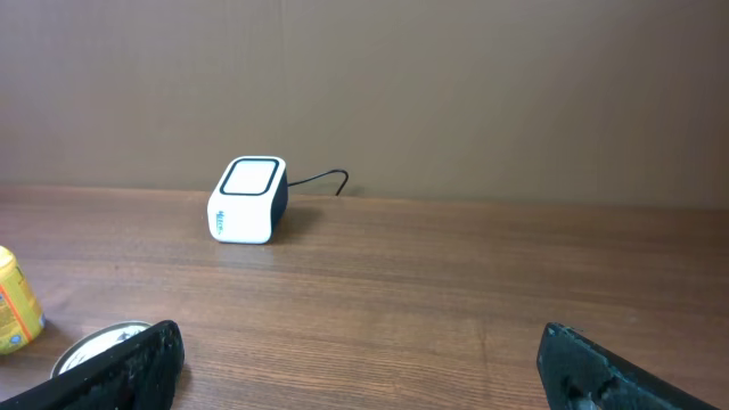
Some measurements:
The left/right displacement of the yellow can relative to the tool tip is 31.5 centimeters to the left.
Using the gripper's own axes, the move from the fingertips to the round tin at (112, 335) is 21.2 centimeters to the left, 15.9 centimeters down and 16.3 centimeters forward.
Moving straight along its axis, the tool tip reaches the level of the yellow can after 19.2 centimeters.
